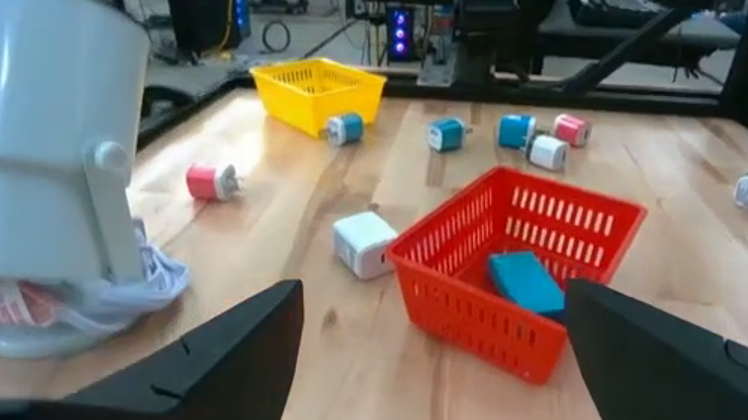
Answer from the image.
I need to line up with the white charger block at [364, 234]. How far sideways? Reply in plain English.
The lateral move that lines the hand up with the white charger block at [364, 234] is 3.2 cm to the left.
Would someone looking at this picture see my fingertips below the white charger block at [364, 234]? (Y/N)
Y.
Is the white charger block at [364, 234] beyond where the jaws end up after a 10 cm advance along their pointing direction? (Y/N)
Y
